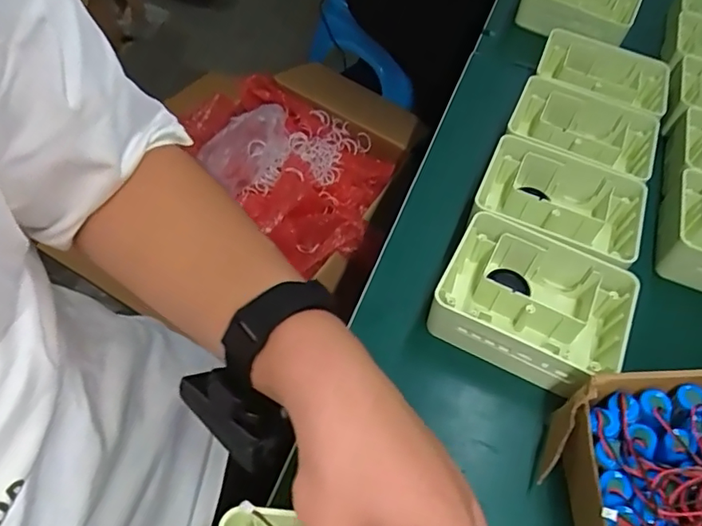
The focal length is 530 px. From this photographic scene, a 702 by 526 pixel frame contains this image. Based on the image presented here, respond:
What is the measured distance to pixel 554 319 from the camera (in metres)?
0.407

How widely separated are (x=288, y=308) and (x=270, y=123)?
0.831 meters

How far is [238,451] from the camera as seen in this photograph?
315mm

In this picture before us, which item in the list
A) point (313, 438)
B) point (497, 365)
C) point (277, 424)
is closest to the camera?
point (313, 438)

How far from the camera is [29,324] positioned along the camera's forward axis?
0.337 metres

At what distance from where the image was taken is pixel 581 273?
1.411 ft

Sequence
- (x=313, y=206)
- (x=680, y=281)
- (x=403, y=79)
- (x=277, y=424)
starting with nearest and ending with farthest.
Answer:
(x=277, y=424) → (x=680, y=281) → (x=313, y=206) → (x=403, y=79)

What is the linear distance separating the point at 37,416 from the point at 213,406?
10.0 cm

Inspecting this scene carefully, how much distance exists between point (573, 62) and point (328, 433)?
0.526 meters

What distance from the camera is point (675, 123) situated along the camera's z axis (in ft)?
1.852

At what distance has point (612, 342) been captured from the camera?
15.40 inches

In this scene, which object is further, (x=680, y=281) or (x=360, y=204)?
(x=360, y=204)

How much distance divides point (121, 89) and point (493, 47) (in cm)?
49.4

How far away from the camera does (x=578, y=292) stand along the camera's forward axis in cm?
44.1

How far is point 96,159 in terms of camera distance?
319 mm

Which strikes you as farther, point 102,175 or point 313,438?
point 102,175

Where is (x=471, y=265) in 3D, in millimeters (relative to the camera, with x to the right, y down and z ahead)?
(107, 3, 466)

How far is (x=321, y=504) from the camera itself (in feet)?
0.873

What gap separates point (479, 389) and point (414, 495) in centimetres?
19.1

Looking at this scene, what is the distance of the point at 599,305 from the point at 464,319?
128mm

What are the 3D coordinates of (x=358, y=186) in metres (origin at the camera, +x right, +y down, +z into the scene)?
(0.016, -0.143, 1.004)

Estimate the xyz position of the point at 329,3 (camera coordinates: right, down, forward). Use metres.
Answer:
(-0.047, -0.605, 1.251)

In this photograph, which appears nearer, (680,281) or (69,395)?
(69,395)
